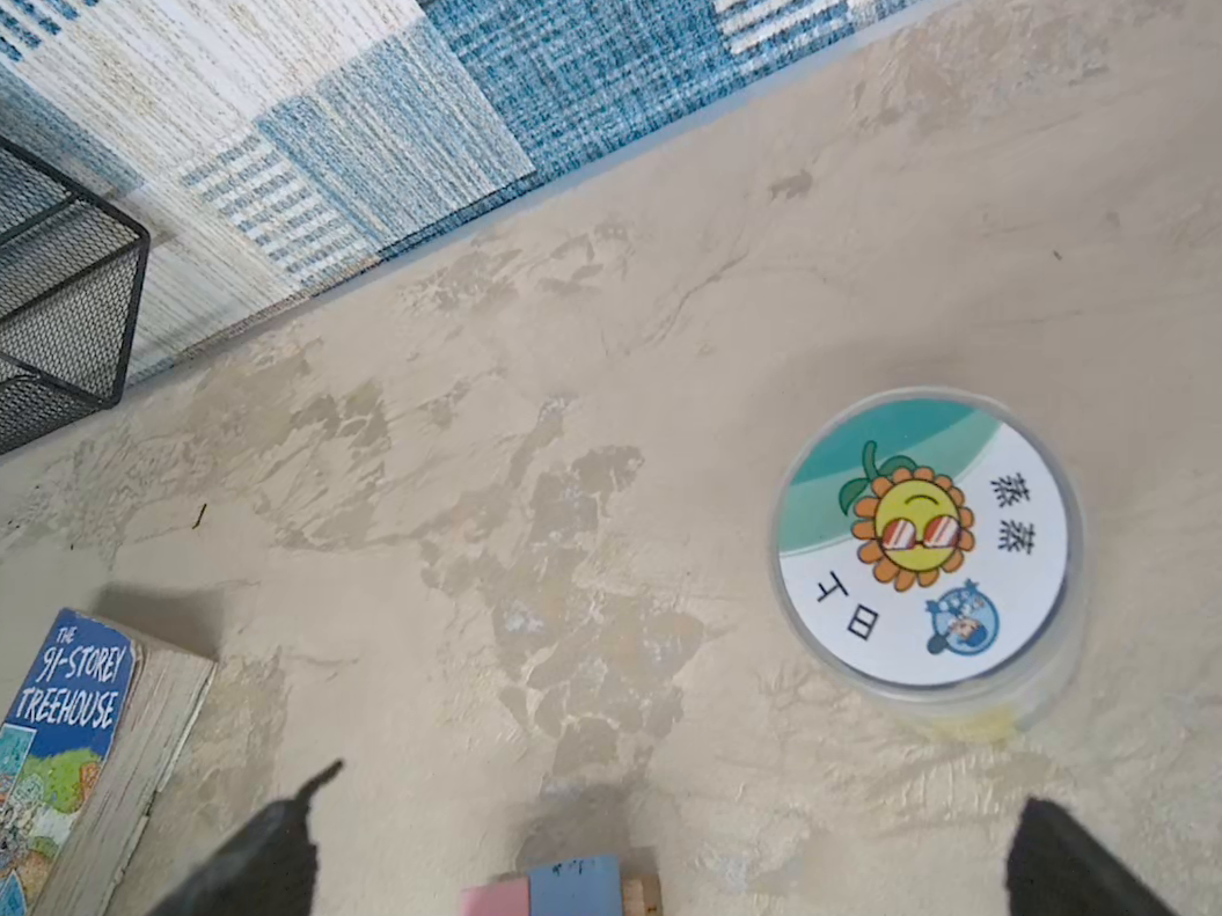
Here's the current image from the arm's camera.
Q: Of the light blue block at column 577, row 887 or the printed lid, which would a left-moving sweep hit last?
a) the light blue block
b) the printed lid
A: a)
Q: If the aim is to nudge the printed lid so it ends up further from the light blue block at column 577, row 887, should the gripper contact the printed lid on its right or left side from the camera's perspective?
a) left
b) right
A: a)
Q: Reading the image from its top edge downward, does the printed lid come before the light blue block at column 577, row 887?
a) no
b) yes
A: b)
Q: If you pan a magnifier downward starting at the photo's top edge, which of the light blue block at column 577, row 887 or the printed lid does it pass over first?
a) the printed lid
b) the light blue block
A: a)
